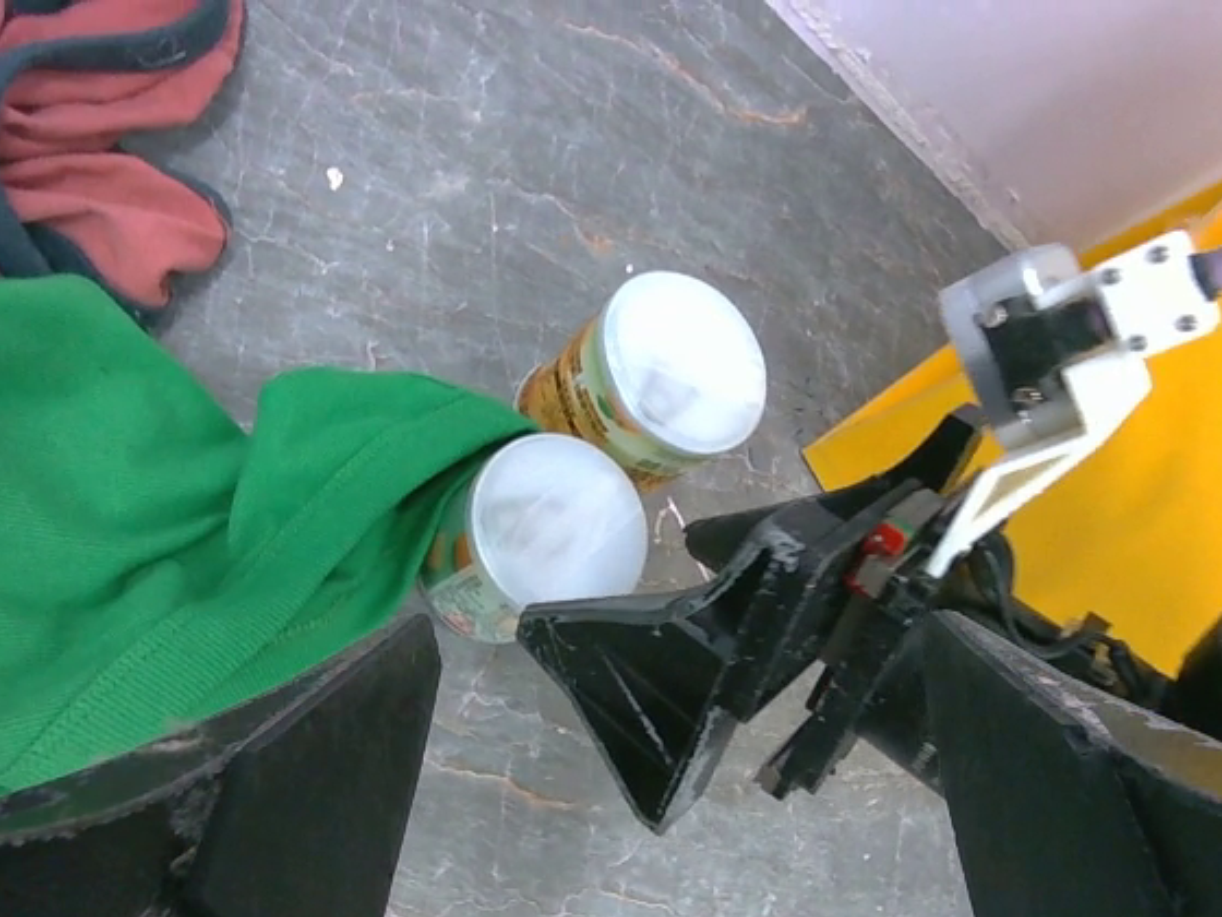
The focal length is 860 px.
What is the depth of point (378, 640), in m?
0.129
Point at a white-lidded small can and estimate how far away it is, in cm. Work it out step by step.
Pixel: (660, 380)
Edges: (591, 321), (719, 452)
Size in the image = sqrt((719 - 591)^2 + (452 - 321)^2) = 183 px
Real size: about 6.8 cm
Depth = focal length * real size / size in the image = 860 * 6.8 / 183 = 32.0 cm
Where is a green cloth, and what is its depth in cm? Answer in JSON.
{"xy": [175, 562], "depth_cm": 26.2}
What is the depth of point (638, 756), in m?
0.236
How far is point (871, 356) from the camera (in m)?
0.533
